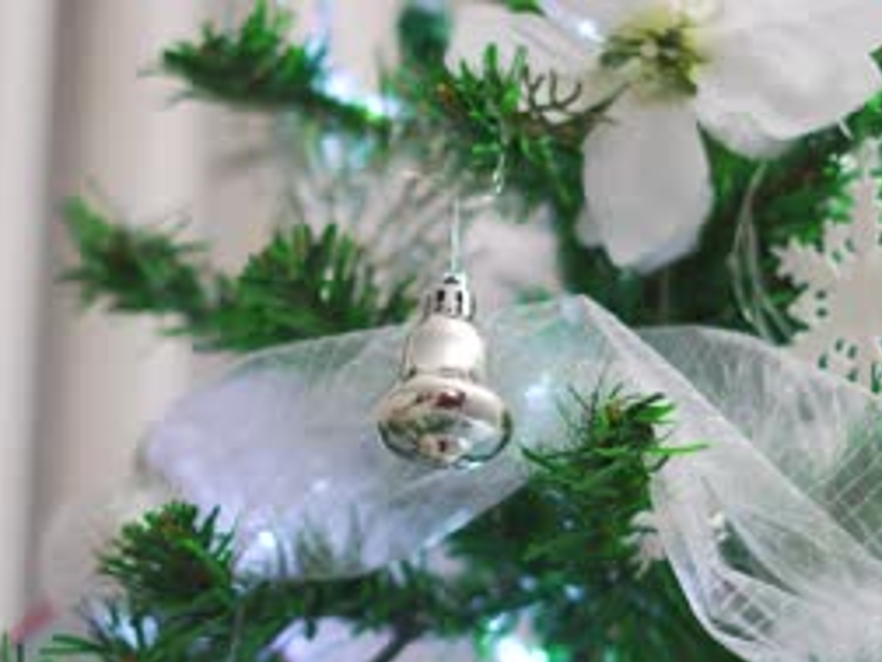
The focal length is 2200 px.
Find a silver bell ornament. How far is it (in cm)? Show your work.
Location: (446, 387)
Edges: (442, 467), (446, 274)
Apparent size = sqrt((446 - 442)^2 + (467 - 274)^2) = 193 px
Real size ≈ 4.8 cm
Depth = focal length * real size / apparent size = 2200 * 4.8 / 193 = 54.7 cm
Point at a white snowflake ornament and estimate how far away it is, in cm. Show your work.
Location: (869, 281)
Edges: (855, 380), (876, 141)
Apparent size = sqrt((876 - 855)^2 + (380 - 141)^2) = 240 px
Real size ≈ 6.5 cm
Depth = focal length * real size / apparent size = 2200 * 6.5 / 240 = 59.6 cm
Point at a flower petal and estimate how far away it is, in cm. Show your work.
Location: (778, 85)
Edges: (698, 99), (876, 71)
Apparent size = sqrt((876 - 698)^2 + (99 - 71)^2) = 180 px
Real size ≈ 4.9 cm
Depth = focal length * real size / apparent size = 2200 * 4.9 / 180 = 59.9 cm
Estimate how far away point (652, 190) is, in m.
0.605
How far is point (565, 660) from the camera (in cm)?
67.4
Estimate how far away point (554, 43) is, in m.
0.604
